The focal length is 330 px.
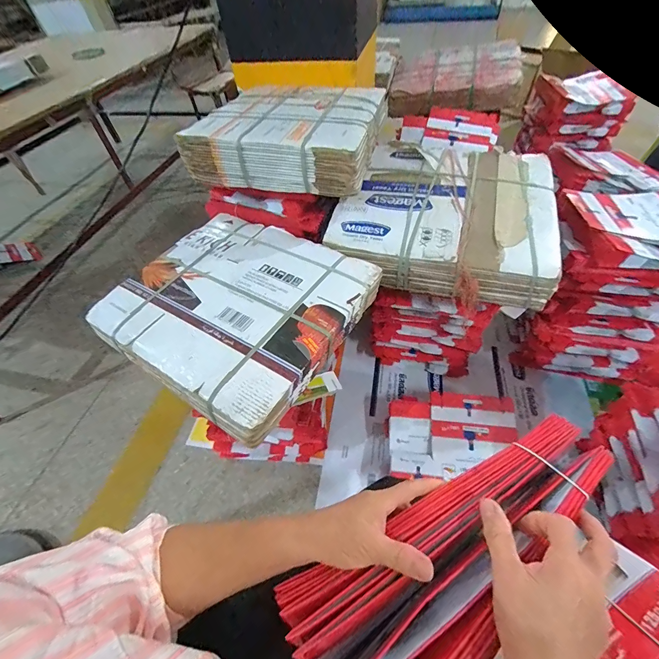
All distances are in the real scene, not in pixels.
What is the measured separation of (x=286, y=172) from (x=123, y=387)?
0.955 meters

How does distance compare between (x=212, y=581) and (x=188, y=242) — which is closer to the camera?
(x=212, y=581)

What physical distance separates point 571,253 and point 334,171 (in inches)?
26.73

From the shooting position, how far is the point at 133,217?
177.4 centimetres

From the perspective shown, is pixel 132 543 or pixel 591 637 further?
pixel 132 543

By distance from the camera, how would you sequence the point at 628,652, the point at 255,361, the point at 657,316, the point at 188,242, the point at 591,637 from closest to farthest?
the point at 591,637 → the point at 628,652 → the point at 255,361 → the point at 188,242 → the point at 657,316

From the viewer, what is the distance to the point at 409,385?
1.165m

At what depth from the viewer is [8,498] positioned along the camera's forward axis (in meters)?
0.978

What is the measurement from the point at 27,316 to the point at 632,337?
2125 millimetres

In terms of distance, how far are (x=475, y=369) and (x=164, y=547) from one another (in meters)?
1.199

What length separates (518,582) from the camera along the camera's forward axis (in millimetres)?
262

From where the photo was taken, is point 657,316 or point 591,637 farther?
point 657,316

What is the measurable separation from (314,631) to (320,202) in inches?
32.82

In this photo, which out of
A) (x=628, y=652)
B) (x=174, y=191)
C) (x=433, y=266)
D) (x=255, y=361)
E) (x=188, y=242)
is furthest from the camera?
(x=174, y=191)

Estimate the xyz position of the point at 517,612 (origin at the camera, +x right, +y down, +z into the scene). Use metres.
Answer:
(0.143, 0.215, 0.251)

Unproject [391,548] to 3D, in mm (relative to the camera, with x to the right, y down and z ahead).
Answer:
(56, 197, 297)

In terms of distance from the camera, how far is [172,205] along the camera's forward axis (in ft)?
6.330

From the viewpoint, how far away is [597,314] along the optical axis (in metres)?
0.939

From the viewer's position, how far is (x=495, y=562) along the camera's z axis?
277mm

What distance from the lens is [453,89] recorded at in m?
1.311

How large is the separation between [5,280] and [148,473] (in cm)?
135.8

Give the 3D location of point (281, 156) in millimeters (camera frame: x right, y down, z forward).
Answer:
(-109, -395, 755)

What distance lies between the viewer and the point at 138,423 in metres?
1.123
